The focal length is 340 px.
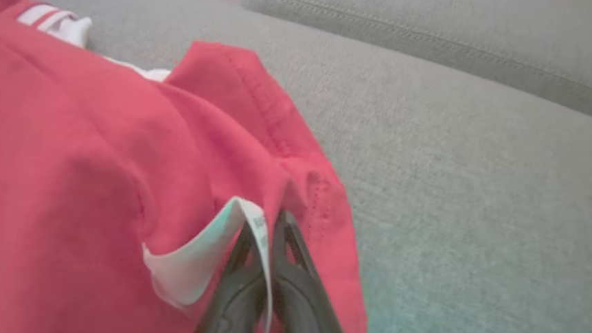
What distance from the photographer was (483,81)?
269 millimetres

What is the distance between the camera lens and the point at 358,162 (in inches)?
6.61

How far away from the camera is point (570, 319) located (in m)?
0.13

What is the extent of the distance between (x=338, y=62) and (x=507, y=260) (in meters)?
0.16

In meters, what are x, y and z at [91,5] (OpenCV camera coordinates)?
(-0.152, -0.120, 0.246)

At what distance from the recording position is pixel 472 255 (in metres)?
0.14

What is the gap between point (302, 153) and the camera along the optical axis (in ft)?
0.47

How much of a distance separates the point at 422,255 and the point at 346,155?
0.06m

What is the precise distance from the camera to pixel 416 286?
127 millimetres

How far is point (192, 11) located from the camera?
0.880ft

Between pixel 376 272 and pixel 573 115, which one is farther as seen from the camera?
pixel 573 115

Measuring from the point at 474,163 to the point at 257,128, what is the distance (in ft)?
0.38

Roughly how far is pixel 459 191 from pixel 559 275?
5.2cm

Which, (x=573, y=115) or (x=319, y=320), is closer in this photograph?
(x=319, y=320)

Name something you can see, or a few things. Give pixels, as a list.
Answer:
- label (200, 257)
- garment (32, 181)

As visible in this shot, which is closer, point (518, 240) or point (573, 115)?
point (518, 240)

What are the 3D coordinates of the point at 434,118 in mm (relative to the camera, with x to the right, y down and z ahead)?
(81, -28, 209)

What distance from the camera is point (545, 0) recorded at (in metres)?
0.45
